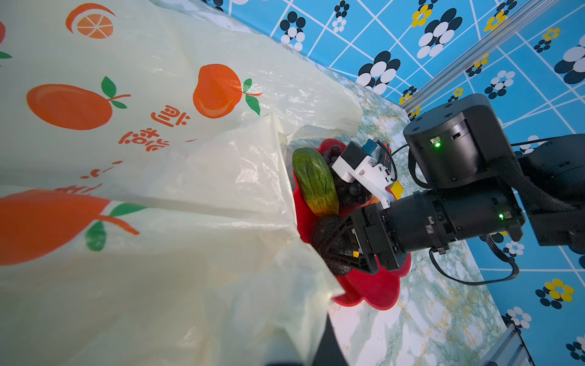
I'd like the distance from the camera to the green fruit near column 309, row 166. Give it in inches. 10.9 inches
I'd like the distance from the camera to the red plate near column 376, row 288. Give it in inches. 11.9 inches
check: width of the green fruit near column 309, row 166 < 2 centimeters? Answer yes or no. no
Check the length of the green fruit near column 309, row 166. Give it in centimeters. 10.0 centimeters
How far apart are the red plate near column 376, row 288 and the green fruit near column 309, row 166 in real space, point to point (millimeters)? 197 millimeters
